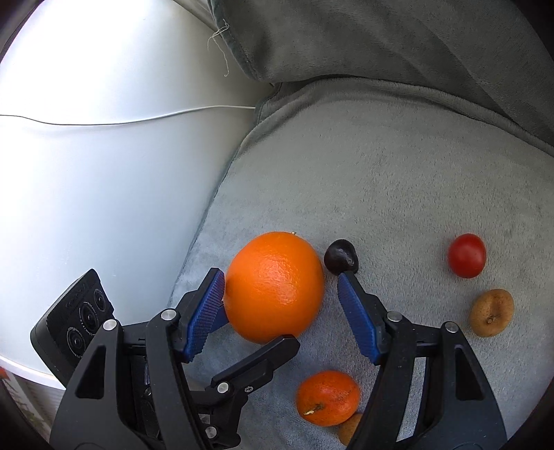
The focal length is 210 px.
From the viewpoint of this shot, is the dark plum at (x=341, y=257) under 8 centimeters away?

Nope.

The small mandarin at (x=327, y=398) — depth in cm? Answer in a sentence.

The z-distance from the camera to the small mandarin at (x=327, y=398) is 8.7 centimeters.

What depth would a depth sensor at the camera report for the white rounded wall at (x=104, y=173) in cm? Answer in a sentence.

Seen from the camera, the white rounded wall at (x=104, y=173) lies at a depth of 16.4 centimeters.

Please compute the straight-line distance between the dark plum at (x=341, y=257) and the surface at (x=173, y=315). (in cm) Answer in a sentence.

The real-world distance between the dark plum at (x=341, y=257) and the surface at (x=173, y=315) is approximately 9.6 centimeters.

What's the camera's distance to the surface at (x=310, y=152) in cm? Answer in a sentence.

The surface at (x=310, y=152) has a depth from the camera of 18.7 centimeters.

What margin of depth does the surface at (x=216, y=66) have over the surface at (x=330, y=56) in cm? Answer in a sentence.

Along the optical axis, the surface at (x=216, y=66) is offset behind the surface at (x=330, y=56) by 5.9 centimeters.

